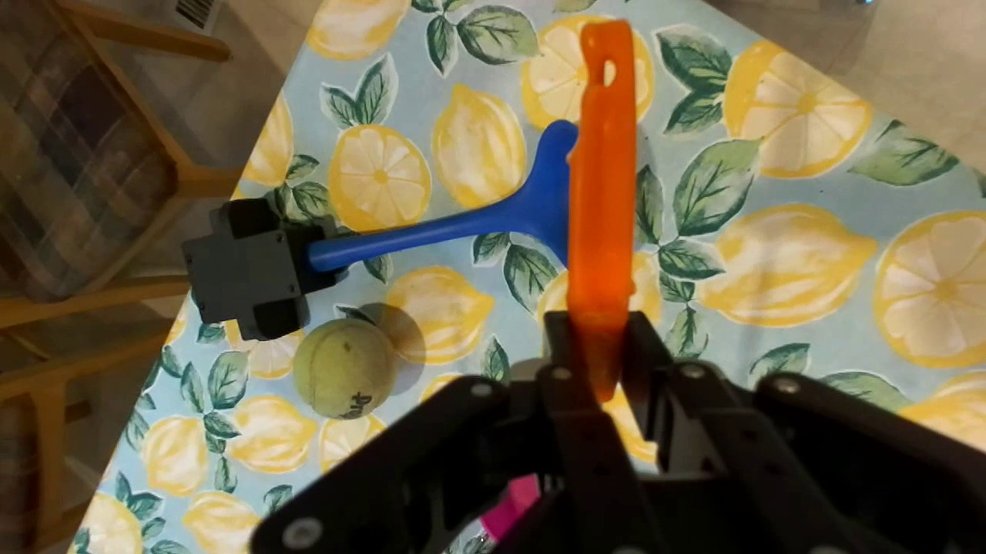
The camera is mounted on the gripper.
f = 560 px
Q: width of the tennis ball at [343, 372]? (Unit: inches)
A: 2.5in
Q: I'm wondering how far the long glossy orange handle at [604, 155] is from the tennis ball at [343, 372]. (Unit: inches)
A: 9.9in
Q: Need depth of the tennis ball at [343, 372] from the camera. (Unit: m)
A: 0.346m
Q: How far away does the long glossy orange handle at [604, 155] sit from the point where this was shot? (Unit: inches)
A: 5.7in
